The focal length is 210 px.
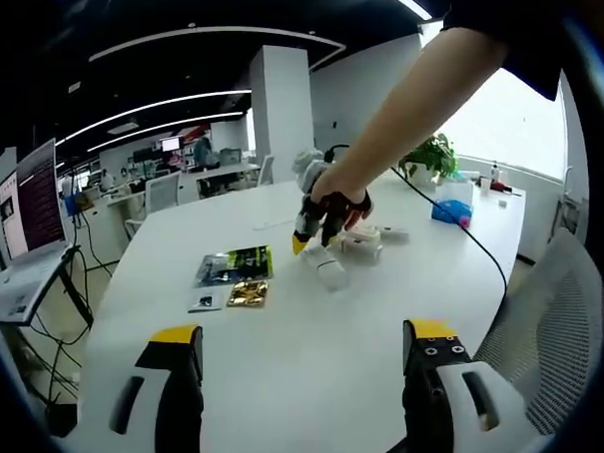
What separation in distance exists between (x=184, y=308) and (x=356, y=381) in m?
0.29

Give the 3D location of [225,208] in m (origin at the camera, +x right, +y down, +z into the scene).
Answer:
(-0.320, -0.077, 0.838)

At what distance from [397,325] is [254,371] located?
197mm

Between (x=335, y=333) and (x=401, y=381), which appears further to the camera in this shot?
(x=335, y=333)

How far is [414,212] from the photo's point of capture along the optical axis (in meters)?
0.65

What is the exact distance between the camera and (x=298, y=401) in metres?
0.16

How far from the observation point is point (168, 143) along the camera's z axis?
13.421 feet

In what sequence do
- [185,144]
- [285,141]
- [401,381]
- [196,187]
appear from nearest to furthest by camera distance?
[401,381] → [196,187] → [285,141] → [185,144]

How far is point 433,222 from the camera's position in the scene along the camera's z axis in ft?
1.83

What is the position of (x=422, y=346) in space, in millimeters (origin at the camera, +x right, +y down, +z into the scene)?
(54, 54, 72)

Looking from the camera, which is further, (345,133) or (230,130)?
(230,130)

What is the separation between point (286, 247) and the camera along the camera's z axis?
48.6cm

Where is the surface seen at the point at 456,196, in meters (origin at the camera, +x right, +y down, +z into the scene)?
(0.476, -0.095, 0.519)

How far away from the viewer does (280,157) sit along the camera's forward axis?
293.2 cm

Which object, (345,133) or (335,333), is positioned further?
(345,133)

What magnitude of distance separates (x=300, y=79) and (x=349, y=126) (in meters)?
1.16

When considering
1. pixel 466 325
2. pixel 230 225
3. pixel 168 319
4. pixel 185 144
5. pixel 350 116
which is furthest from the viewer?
pixel 185 144

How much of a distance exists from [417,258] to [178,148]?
5.54 m

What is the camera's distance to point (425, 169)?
2.942ft

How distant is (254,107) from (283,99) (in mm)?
591

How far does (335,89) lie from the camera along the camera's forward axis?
3228mm

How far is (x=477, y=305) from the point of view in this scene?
236mm

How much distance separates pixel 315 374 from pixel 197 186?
240.8 cm
